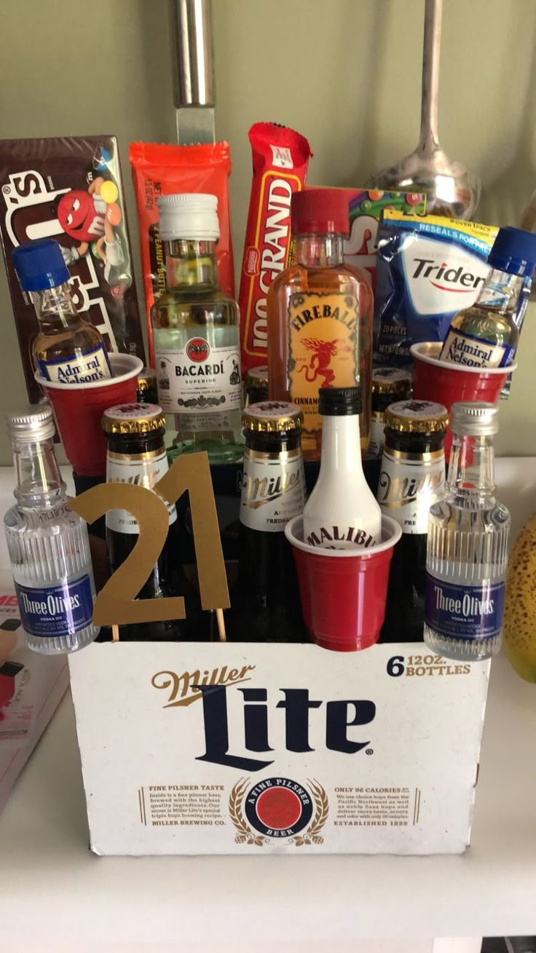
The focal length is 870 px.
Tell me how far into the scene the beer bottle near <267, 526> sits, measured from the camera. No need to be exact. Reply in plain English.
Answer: The depth is 42 cm.
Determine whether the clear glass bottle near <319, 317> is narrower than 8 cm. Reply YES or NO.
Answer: YES
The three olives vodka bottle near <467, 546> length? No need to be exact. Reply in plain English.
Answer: About 11 cm.
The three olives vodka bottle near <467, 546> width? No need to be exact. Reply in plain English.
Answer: Close to 3 cm.
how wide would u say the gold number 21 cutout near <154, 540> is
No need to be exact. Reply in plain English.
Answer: Looks like 7 cm.
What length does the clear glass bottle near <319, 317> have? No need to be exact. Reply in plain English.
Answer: Roughly 14 cm at its longest.
